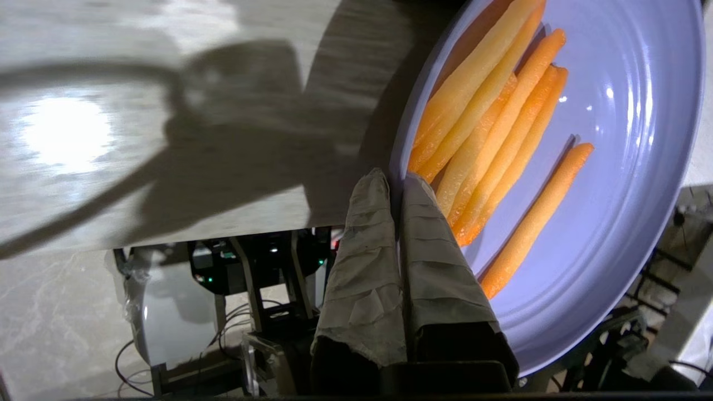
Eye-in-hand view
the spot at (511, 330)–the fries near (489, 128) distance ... 121 mm.
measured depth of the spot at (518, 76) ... 169 mm.
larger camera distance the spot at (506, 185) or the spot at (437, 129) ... The spot at (506, 185).
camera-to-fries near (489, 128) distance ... 162 mm.
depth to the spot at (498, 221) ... 195 mm.
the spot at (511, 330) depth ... 210 mm.
